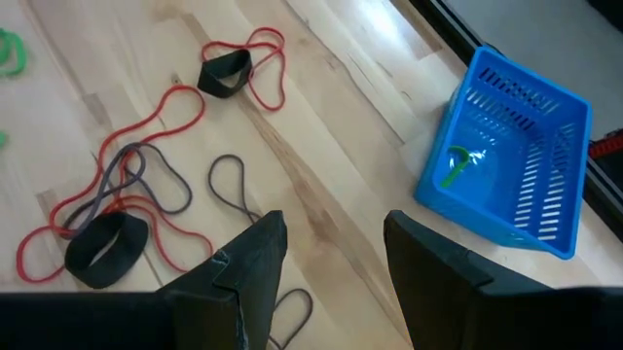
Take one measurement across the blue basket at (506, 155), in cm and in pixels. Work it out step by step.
True size ~ 14.9 cm
Edge pixels: (482, 237), (558, 85)
Apparent size = sqrt((558 - 482)**2 + (237 - 85)**2) = 170 px
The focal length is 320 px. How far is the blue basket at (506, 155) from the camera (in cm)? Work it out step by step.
Distance from the camera = focal length * true size / apparent size = 320 * 14.9 / 170 = 28.0 cm
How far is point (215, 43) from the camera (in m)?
0.30
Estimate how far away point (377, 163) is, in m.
0.28
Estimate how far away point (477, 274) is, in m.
0.07
